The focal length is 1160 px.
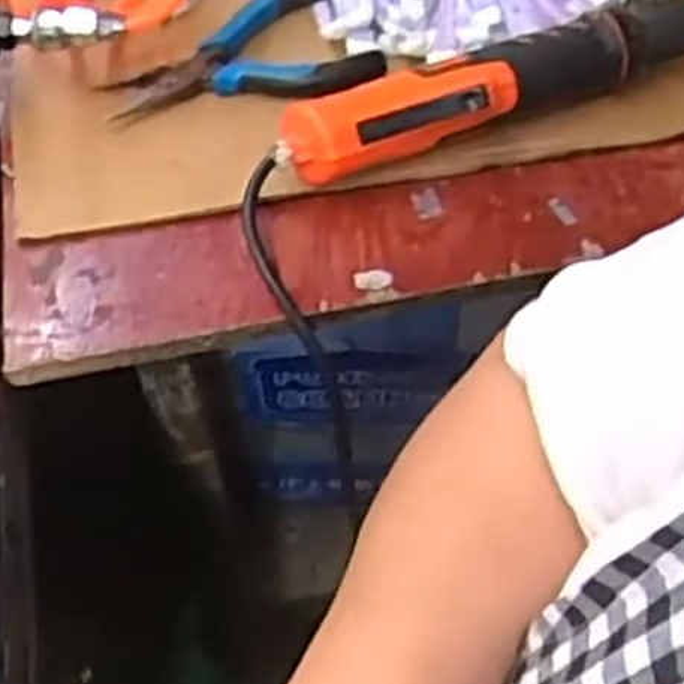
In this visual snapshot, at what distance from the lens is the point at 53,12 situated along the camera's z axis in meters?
0.602

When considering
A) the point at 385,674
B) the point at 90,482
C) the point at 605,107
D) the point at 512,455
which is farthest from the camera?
the point at 90,482

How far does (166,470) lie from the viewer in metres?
1.041

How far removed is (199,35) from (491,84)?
0.200 meters

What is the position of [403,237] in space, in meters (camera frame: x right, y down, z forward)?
(0.031, -0.053, 0.584)

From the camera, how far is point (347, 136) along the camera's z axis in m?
0.563

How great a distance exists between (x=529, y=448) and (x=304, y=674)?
110 millimetres

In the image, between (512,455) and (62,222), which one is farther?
(62,222)

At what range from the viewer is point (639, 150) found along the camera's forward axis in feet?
2.023

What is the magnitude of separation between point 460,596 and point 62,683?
817 millimetres

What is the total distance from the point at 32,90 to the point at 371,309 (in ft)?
0.792

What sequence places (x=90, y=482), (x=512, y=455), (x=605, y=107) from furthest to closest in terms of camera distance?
(x=90, y=482) > (x=605, y=107) > (x=512, y=455)

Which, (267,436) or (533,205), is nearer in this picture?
(533,205)

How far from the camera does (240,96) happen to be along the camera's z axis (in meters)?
0.632

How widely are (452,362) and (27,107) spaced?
0.452 m

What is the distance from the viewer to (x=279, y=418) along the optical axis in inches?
40.80

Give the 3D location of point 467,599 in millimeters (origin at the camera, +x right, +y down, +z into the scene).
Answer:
(36, 74, 341)

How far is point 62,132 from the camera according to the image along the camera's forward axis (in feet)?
2.024

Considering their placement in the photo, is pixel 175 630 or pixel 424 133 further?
pixel 175 630

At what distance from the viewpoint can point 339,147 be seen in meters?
0.564

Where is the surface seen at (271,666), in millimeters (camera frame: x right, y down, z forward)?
(-67, 307, 1106)

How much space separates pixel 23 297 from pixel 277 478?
23.49 inches

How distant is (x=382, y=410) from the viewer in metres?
1.037
